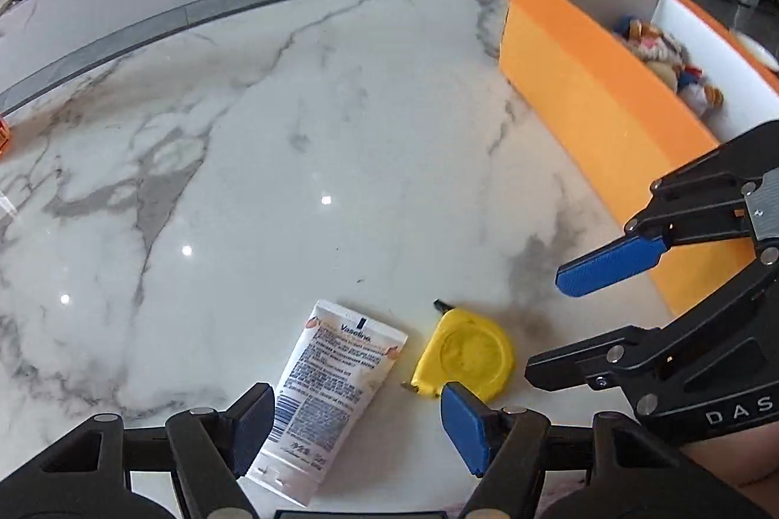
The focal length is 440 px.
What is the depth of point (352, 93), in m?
0.344
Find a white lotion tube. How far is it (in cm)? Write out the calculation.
Location: (326, 396)
Edge pixels: (277, 384), (357, 421)
Apparent size = √((357 - 277)² + (421 - 384)²) = 88 px
Physical size ≈ 4.3 cm
Depth = focal length · physical size / apparent size = 440 · 4.3 / 88 = 21.5 cm
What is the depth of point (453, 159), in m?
0.304
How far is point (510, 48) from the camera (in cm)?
32.6
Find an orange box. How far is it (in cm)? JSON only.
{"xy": [587, 94], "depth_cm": 25.8}
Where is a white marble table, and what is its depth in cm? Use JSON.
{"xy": [301, 158], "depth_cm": 30.9}
